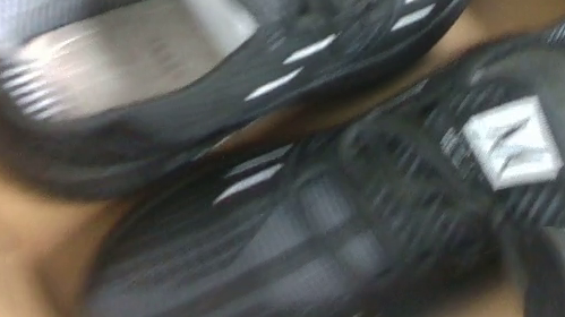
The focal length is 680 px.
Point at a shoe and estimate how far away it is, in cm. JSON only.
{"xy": [264, 262], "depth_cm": 23.6}
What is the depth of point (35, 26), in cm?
24.9
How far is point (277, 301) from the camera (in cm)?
23.3
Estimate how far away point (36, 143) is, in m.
0.24
